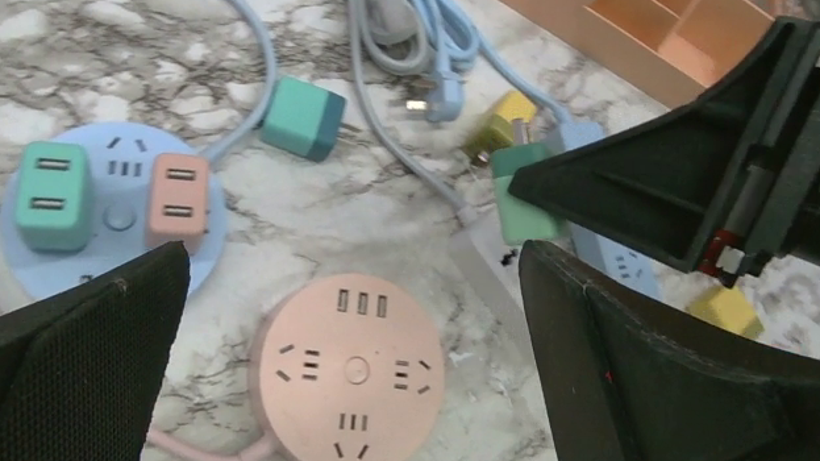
**Question:** Please tell me the depth of the teal charger cube at 300,128 as seen from the camera.
**Answer:** 35.3 cm

**Question:** The teal charger cube at 300,128 — how wide is it in reality?
**Answer:** 4.5 cm

**Question:** Find the distance between the blue power strip at 123,145 and the camera.
**Answer:** 30.7 cm

